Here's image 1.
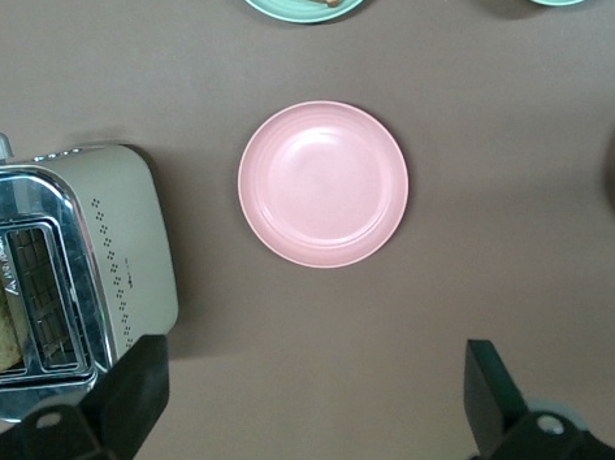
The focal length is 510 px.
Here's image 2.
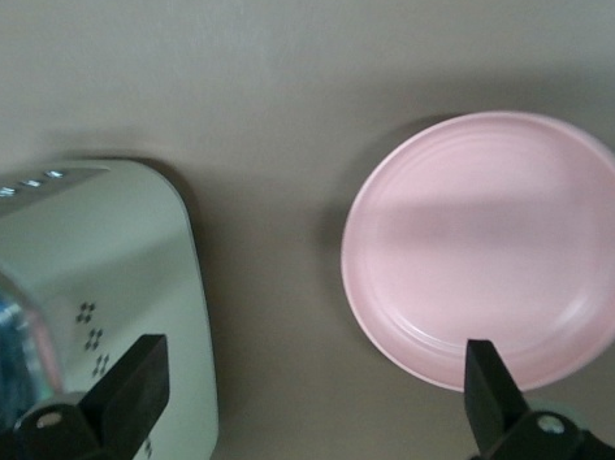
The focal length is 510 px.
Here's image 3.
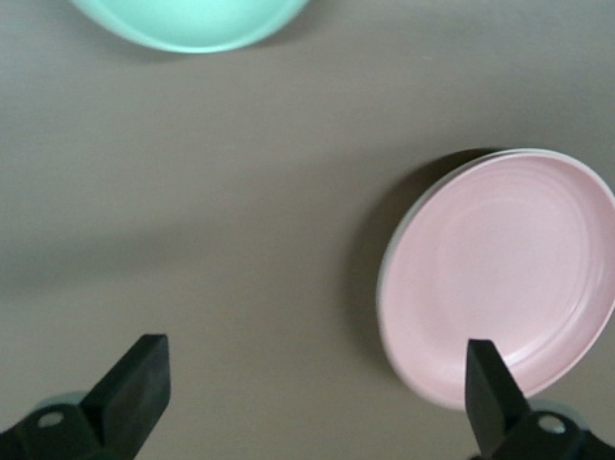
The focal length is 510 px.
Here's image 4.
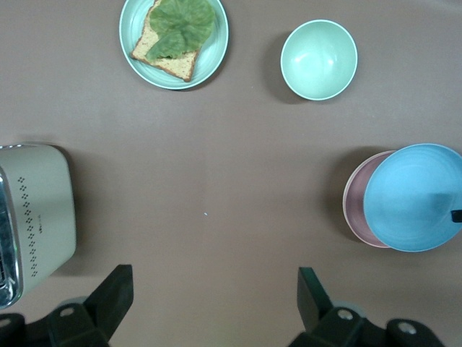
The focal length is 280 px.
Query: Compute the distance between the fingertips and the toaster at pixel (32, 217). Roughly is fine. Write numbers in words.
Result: forty-two centimetres
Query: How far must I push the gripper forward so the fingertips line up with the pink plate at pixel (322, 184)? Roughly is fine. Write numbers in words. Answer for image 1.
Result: forty-four centimetres
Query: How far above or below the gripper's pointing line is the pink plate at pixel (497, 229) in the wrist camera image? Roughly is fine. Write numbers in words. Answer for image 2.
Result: up one centimetre
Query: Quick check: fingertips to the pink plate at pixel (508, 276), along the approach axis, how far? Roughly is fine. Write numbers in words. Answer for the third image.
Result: twenty-one centimetres
